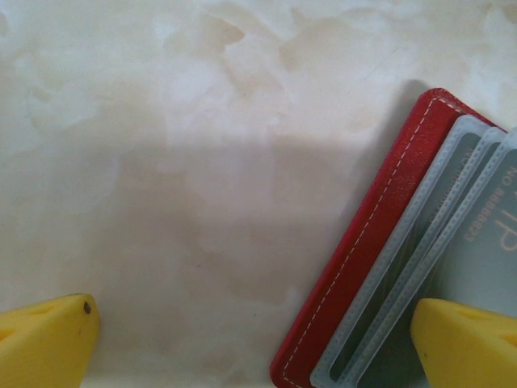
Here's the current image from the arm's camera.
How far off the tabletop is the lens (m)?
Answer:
Approx. 0.099 metres.
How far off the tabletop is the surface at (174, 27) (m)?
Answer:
Approx. 0.000 metres.
